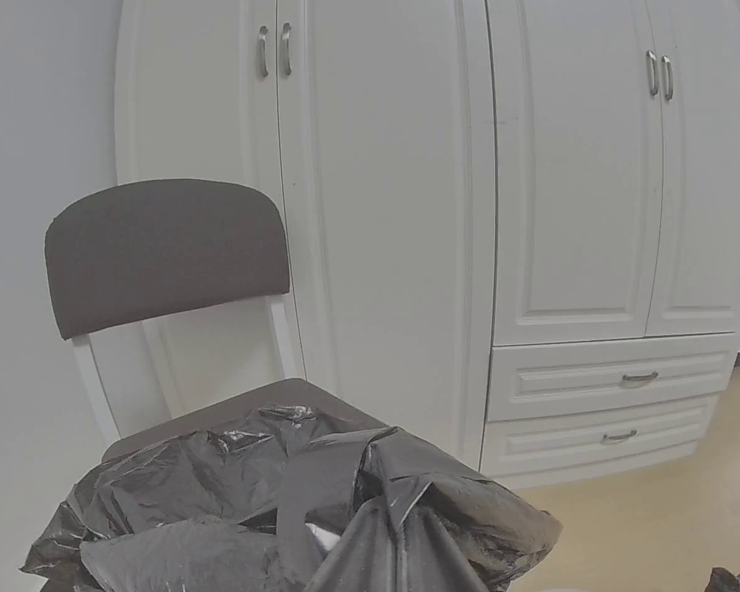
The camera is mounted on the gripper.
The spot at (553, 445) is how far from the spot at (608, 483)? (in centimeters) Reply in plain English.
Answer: It's about 26.5 centimetres.
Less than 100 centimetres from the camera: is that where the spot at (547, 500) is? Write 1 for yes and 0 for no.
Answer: 1
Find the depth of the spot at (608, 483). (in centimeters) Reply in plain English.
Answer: Somewhere near 68.2 centimetres.
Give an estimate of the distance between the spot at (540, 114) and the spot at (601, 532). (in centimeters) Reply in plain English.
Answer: I get 95.0 centimetres.
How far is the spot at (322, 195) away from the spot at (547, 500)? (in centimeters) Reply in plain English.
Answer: Just about 92.2 centimetres.
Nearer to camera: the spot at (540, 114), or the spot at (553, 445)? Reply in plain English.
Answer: It's the spot at (540, 114).
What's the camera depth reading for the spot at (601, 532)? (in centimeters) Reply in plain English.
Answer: The camera is 53.9 centimetres from the spot at (601, 532).
